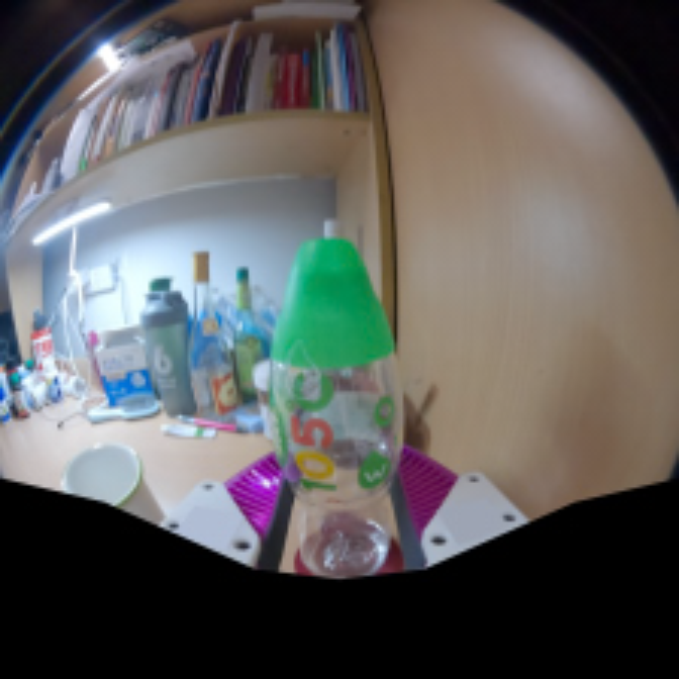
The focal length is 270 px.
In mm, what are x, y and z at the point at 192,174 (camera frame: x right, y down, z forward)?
(-293, -326, 388)

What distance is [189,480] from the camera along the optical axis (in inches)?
9.78

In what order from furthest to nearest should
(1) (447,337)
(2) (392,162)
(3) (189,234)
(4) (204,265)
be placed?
1. (3) (189,234)
2. (4) (204,265)
3. (2) (392,162)
4. (1) (447,337)

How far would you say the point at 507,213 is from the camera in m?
0.138

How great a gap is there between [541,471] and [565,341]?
0.285 ft

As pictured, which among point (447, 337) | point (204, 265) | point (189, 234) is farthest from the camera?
point (189, 234)

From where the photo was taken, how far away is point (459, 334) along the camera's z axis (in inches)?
8.50

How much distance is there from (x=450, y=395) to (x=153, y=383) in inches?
20.59

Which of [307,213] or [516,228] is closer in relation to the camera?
[516,228]

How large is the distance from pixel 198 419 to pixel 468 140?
509mm

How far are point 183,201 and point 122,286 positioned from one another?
299 mm

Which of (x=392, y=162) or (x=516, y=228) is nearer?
(x=516, y=228)

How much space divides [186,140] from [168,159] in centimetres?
7.0

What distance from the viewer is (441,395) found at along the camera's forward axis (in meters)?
0.251

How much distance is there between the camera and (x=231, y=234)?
613 mm

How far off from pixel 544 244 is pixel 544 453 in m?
0.130

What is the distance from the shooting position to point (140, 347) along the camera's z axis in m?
0.411

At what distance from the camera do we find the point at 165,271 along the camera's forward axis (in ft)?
1.929

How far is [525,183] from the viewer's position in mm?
112

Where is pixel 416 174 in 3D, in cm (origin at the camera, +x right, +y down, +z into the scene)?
(8.4, -17.9, 24.0)

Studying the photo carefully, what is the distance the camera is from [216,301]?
411 mm

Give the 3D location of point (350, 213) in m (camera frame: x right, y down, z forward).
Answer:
(0.019, -0.224, 0.440)

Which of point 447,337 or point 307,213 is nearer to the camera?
point 447,337
